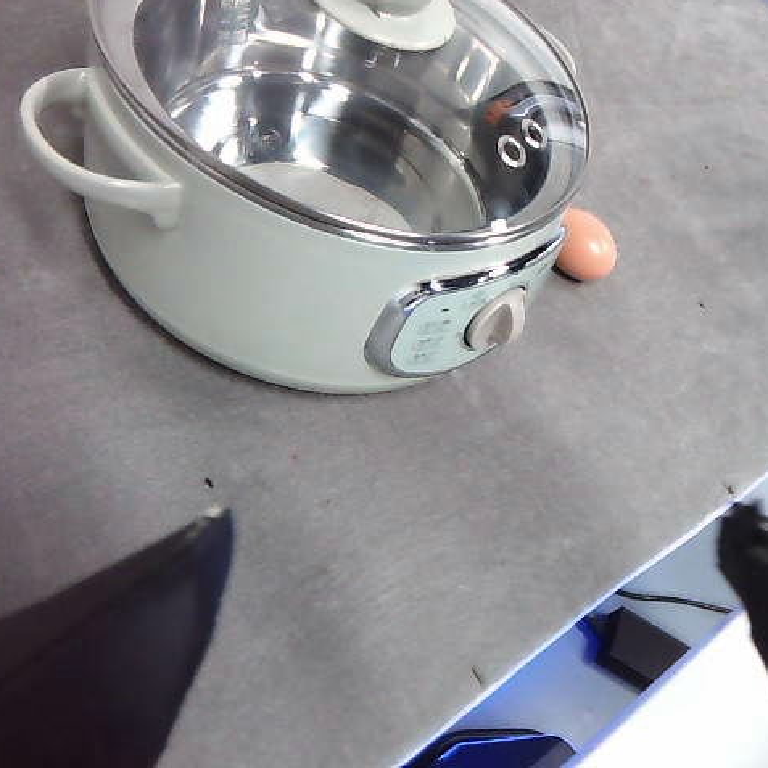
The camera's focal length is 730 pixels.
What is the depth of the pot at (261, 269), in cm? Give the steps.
Real size ≈ 21.1 cm
Edges: (79, 194), (573, 194)
Size in the image = 573 - 79 = 494 px
Distance = focal length * real size / size in the image = 730 * 21.1 / 494 = 31.2 cm
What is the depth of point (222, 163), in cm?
27.8
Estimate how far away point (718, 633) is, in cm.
41.8
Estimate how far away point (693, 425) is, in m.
0.502
